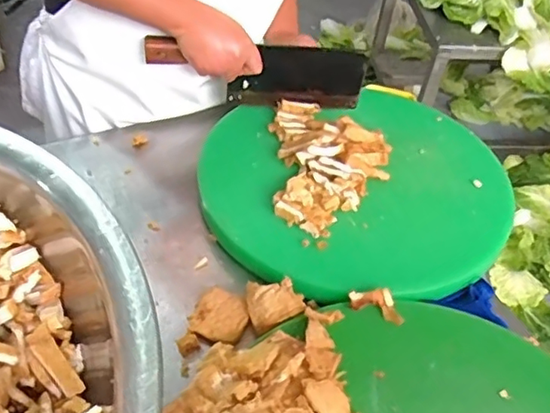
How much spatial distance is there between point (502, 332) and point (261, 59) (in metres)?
0.446

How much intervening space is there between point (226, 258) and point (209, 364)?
181 millimetres

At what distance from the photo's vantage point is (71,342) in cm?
51.9

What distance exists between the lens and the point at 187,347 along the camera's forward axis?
603mm

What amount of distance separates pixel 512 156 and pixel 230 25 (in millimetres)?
1620

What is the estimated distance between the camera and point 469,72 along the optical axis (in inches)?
99.41

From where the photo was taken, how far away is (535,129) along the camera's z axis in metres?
2.443

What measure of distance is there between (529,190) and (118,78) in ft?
5.186

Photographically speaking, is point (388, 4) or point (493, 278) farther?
point (388, 4)

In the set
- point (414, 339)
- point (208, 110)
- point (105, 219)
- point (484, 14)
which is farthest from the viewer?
point (484, 14)

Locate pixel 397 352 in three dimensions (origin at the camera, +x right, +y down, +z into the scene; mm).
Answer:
(123, 146, 587)

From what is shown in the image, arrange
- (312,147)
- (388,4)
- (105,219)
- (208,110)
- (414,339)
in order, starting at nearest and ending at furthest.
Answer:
(105,219) < (414,339) < (312,147) < (208,110) < (388,4)

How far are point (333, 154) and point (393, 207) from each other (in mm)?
105

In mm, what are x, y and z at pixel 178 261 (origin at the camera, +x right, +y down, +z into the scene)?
(-116, 65, 699)

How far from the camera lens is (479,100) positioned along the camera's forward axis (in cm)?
252.5

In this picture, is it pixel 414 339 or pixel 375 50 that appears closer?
pixel 414 339

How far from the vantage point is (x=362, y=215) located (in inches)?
27.97

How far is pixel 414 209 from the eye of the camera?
734 millimetres

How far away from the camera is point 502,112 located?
2.472m

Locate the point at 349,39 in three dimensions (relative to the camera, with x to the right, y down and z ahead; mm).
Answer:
(360, -802, 2810)

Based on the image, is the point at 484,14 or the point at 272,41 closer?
the point at 272,41

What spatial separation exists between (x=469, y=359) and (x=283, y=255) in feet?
0.727

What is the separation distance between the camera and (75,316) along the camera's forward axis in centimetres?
54.5
